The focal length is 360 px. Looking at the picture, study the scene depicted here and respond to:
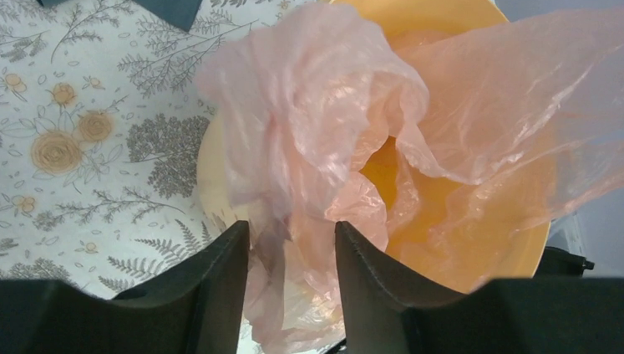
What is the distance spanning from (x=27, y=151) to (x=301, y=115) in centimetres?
30.5

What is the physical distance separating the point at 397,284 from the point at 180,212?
332 mm

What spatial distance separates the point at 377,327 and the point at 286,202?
7.6 cm

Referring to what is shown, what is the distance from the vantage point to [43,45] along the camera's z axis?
318 mm

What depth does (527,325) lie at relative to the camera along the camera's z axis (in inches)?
1.27

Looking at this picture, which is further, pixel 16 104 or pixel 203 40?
pixel 203 40

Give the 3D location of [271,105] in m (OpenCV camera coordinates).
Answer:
(-0.015, -0.027, 0.133)

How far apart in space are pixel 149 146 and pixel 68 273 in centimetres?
14.0

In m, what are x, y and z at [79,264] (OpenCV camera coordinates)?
(-0.218, 0.082, 0.326)

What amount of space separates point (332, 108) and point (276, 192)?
4.0cm

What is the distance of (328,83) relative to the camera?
0.140 m

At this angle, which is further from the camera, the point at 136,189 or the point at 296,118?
the point at 136,189

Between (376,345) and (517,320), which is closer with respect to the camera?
(517,320)

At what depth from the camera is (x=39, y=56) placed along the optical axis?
31.6 centimetres

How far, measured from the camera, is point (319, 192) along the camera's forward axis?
0.143 meters

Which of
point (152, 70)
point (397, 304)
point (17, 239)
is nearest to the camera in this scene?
point (397, 304)

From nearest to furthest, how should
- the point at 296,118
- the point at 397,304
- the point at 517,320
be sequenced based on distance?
1. the point at 517,320
2. the point at 397,304
3. the point at 296,118

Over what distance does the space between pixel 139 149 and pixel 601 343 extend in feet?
1.256

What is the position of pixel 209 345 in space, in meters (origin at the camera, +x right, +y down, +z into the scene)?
(-0.023, 0.037, 0.078)

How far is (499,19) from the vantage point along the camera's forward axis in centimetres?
25.4

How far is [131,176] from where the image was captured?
35.1cm

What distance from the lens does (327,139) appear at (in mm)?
141

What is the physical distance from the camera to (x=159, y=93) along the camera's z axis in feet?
1.204
